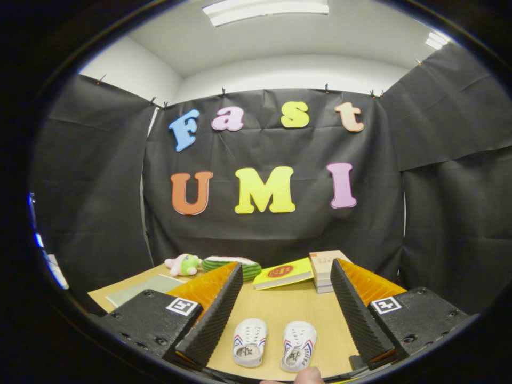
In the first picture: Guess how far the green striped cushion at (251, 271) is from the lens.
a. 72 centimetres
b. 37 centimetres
a
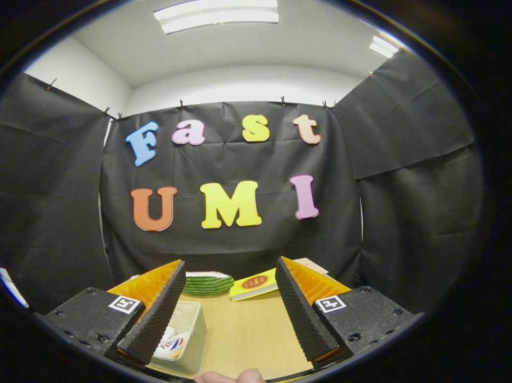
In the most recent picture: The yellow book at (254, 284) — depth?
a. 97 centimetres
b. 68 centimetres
b
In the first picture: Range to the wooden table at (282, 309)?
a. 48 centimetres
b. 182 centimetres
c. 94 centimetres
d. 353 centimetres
a
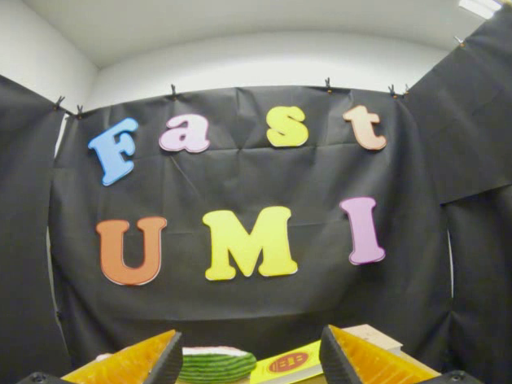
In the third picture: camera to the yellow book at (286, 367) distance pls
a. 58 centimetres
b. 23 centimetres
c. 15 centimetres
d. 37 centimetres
a
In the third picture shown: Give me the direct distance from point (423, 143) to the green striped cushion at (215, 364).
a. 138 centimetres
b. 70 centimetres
a
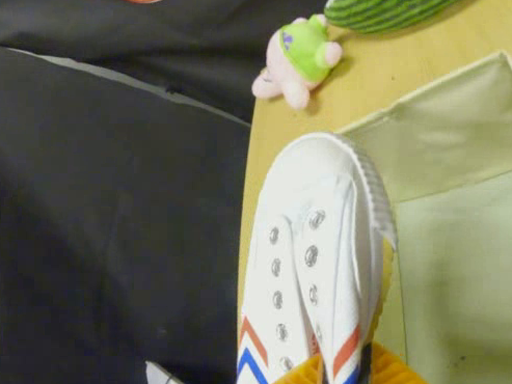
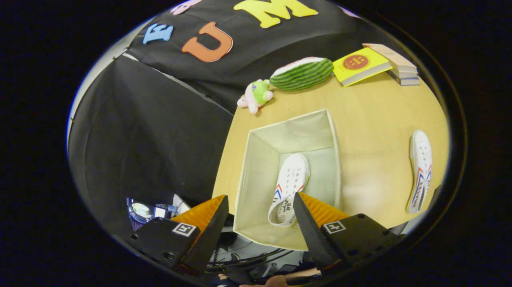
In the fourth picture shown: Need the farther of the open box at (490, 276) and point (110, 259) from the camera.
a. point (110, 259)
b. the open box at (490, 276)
a
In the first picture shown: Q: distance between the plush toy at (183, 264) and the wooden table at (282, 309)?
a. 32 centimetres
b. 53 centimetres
b
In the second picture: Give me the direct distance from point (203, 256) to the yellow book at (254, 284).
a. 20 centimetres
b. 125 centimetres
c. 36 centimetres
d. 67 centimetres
c
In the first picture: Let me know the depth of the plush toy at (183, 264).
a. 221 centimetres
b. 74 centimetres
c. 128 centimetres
b
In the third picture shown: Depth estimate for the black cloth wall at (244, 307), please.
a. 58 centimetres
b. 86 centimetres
b
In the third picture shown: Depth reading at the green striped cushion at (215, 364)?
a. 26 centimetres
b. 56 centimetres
b
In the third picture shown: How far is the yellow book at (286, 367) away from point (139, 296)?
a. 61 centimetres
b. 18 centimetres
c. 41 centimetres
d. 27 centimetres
a
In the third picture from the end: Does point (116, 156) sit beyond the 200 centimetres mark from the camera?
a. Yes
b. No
b
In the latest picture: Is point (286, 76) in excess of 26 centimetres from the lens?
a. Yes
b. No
a
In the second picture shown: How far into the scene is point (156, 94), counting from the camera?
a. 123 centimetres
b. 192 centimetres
a
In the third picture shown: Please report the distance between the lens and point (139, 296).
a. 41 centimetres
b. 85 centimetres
b
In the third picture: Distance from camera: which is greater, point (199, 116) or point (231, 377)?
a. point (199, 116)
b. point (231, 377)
a
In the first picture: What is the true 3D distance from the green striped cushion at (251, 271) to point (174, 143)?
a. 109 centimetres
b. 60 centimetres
a
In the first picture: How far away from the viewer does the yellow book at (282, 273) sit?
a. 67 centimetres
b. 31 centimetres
a
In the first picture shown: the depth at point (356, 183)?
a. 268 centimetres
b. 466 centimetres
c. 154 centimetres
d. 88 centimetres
d
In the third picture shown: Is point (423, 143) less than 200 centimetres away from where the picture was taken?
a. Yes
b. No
a
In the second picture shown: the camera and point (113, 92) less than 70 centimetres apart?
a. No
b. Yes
a
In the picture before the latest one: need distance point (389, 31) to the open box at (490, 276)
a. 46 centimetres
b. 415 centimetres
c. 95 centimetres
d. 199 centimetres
a
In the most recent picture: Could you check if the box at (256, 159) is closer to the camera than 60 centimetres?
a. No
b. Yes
b
